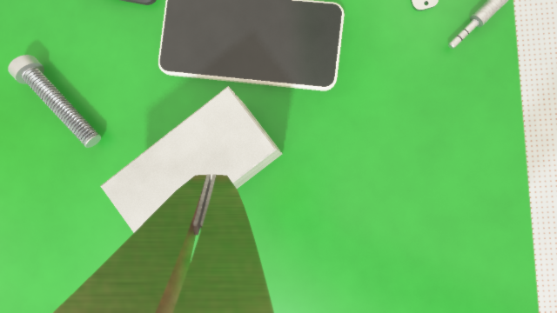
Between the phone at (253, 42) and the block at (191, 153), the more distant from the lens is the phone.
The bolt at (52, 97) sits 31.2 centimetres from the camera.
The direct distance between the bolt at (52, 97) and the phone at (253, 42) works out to 18.2 centimetres.
